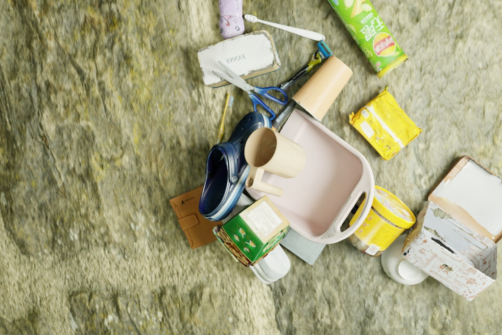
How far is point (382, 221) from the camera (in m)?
0.895
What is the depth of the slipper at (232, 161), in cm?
94.6
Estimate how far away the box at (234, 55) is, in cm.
96.9
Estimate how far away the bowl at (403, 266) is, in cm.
97.9
